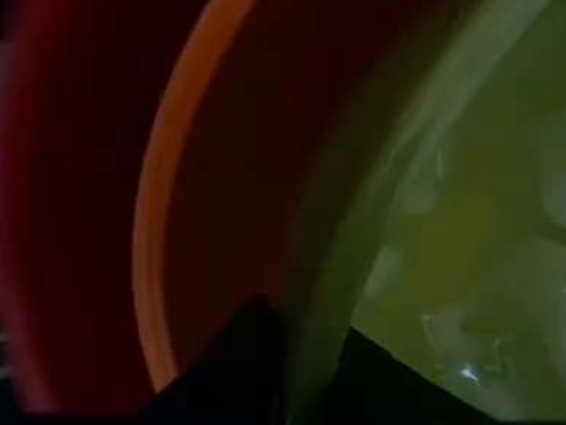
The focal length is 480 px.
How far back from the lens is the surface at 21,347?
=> About 12 cm
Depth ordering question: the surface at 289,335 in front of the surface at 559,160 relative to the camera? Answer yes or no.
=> Yes
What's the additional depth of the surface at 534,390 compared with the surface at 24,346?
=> About 2 cm
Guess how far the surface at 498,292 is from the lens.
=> About 13 cm
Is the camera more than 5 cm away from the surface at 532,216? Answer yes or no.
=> Yes
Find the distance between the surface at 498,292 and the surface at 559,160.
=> About 4 cm
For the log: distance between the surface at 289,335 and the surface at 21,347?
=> About 8 cm
